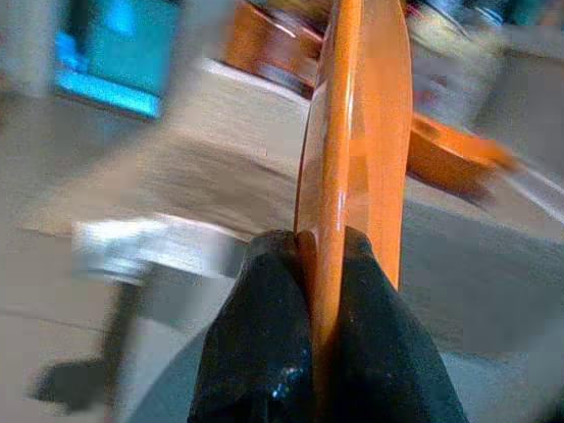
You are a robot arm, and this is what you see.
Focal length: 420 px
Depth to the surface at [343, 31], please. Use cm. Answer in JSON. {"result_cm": 7.6}
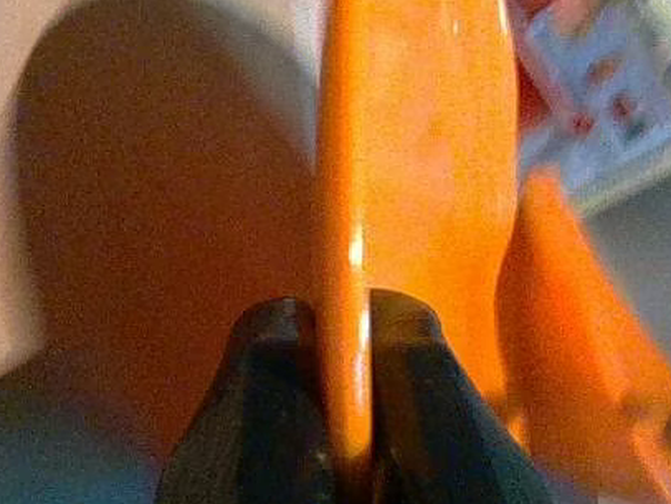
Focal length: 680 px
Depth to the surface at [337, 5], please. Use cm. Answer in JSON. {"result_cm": 7.8}
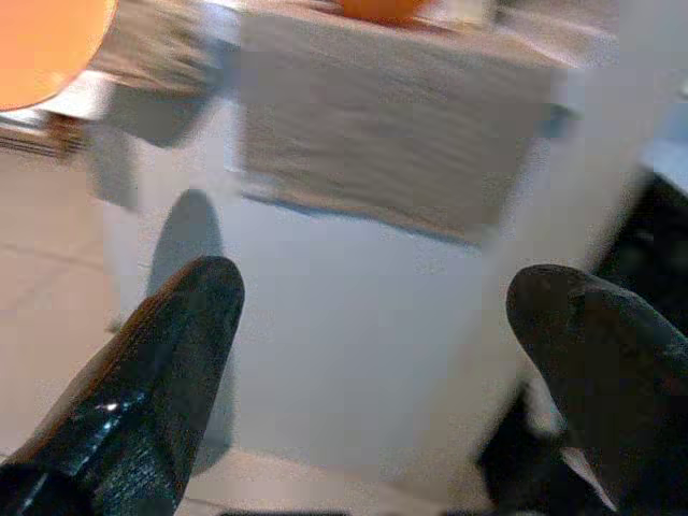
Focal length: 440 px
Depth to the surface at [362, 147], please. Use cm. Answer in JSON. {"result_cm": 40.8}
